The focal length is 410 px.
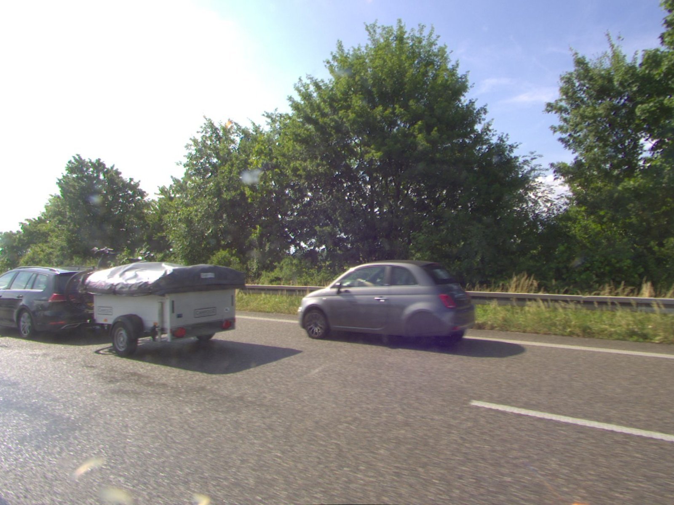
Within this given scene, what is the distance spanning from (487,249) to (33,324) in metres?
11.8

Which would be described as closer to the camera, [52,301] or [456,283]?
[456,283]

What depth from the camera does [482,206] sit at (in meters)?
15.4

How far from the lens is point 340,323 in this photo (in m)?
7.97

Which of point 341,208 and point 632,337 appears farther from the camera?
point 341,208

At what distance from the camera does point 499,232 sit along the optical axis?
13.2 meters

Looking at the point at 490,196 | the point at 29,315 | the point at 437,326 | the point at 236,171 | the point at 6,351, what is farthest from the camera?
the point at 236,171

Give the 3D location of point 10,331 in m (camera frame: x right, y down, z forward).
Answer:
(-7.25, 1.69, 9.42)

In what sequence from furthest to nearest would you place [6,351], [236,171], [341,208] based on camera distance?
[236,171] → [341,208] → [6,351]

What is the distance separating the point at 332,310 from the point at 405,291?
1.62m

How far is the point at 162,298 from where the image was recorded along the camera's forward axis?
6507mm

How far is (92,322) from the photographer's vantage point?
27.1ft

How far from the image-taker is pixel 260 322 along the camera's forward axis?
1050 cm

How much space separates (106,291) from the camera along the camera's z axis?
6.92 metres

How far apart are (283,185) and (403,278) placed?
41.0 ft

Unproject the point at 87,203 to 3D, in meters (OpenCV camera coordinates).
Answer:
(-17.29, -3.25, 29.37)

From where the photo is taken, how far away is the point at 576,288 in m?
11.2

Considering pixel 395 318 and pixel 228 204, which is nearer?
pixel 395 318

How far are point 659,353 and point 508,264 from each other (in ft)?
20.1

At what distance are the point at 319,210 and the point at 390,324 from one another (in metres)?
11.7

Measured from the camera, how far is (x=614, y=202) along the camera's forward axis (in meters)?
11.4

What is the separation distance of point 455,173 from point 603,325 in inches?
331

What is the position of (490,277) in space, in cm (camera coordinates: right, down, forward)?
(488, 76, 1295)
